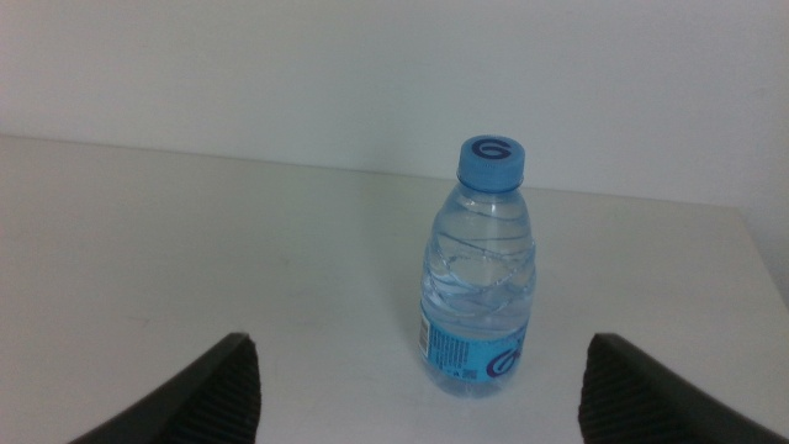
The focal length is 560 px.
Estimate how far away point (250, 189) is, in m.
0.527
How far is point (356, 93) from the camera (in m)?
0.495
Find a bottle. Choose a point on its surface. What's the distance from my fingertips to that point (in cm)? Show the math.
Where the fingertips would meet: at (425, 370), depth ≈ 11.9 cm
Bottle: at (480, 290), depth ≈ 28.7 cm
Ahead = object depth − fingertip depth = 28.7 − 11.9 = 16.8 cm
Right of the fingertips ≈ 3.7 cm
Down from the fingertips ≈ 0.3 cm
Distance = √(ahead² + right² + down²) = √(16.8² + 3.7² + 0.3²) = 17.2 cm
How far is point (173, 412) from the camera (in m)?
0.083
